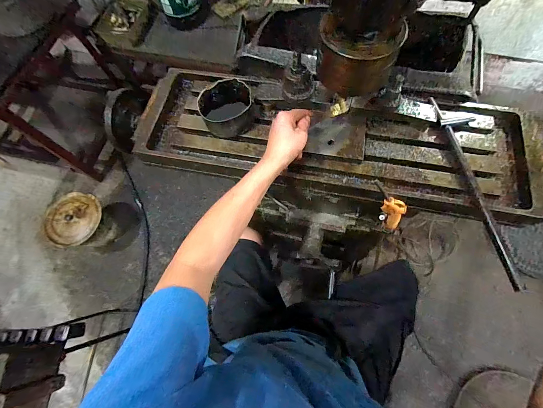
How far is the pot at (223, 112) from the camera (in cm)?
54.3
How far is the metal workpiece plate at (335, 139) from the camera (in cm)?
51.7
